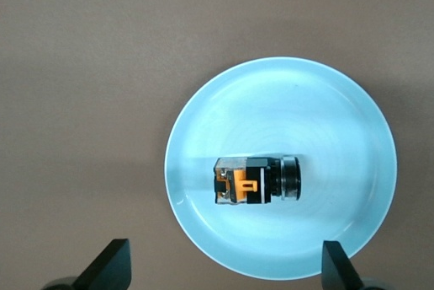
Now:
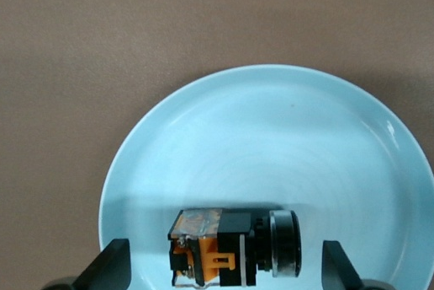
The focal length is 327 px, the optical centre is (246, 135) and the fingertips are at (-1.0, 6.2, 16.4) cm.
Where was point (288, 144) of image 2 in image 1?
[294, 113]
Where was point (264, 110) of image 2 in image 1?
[277, 89]
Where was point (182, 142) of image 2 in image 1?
[220, 110]
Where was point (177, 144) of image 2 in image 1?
[216, 112]
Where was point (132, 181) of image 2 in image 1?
[186, 138]
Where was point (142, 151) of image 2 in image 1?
[193, 116]
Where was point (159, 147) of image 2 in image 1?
[205, 113]
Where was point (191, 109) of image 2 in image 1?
[227, 87]
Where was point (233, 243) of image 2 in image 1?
[256, 173]
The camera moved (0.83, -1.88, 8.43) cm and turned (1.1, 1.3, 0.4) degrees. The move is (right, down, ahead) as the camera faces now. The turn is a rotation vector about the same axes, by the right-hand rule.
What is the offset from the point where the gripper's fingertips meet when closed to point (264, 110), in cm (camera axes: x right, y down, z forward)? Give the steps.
Match in image 1: (277, 89)
Lens distortion: small
Corrected for the turn = (277, 89) rotated by (-1.1, -1.3, -0.4) degrees = (269, 95)
Parallax in y = 95 - 110 = -15 px
Pixels from centre = 95 - 135 = -40 px
Depth = (focal length * move down - pixels from centre * move ahead) / parallax = (327 * (-1.88) - (-40) * 8.43) / (-15) = (-614.76 - (-337.2)) / (-15) = -277.56 / (-15) = 18.5 cm
Right of the camera = (x - centre x) * depth / focal length = (264 - 246) * 18.5 / 327 = 1.0 cm
Down from the camera = (y - centre y) * depth / focal length = (110 - 135) * 18.5 / 327 = -1.4 cm
Offset = (right, down, depth) - fingertips = (1.0, -1.4, 18.5) - (-1.0, 6.2, 16.4) = (2.0, -7.6, 2.1) cm
Between the fingers? no
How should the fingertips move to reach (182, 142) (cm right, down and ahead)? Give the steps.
Match in image 1: (220, 110)
Lens distortion: small
Corrected for the turn = (220, 110) rotated by (-1.1, -1.3, -0.4) degrees = (212, 116)
Parallax in x = 212 - 182 = 30 px
Pixels from centre = 212 - 246 = -34 px
Depth = (focal length * move right - pixels from centre * move ahead) / parallax = (327 * 0.83 - (-34) * 8.43) / 30 = (271.41 - (-286.62)) / 30 = 558.03 / 30 = 18.6 cm
Right of the camera = (x - centre x) * depth / focal length = (182 - 246) * 18.6 / 327 = -3.6 cm
Down from the camera = (y - centre y) * depth / focal length = (142 - 135) * 18.6 / 327 = 0.4 cm
Offset = (right, down, depth) - fingertips = (-3.6, 0.4, 18.6) - (-1.0, 6.2, 16.4) = (-2.6, -5.8, 2.2) cm
Between the fingers? no
